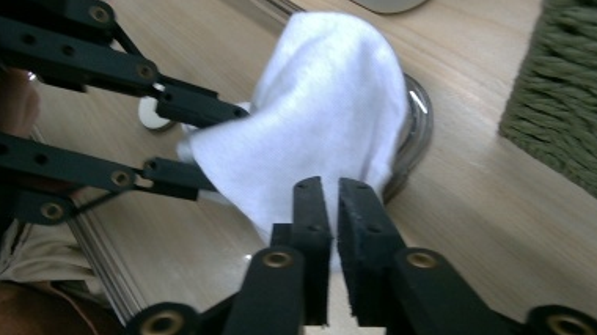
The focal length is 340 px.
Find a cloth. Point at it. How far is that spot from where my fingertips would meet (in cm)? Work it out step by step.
Where the fingertips would meet: pixel (326, 205), depth ≈ 11.2 cm
Cloth: pixel (321, 126), depth ≈ 9.9 cm
Forward = object depth - fingertip depth = 9.9 - 11.2 = -1.3 cm
Right of the fingertips ≈ -0.3 cm
Down from the fingertips ≈ -2.3 cm
Distance = √(forward² + right² + down²) = √((-1.3)² + (-0.3)² + (-2.3)²) = 2.7 cm
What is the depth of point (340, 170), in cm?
10.4
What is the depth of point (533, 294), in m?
0.134
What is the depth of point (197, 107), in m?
0.132
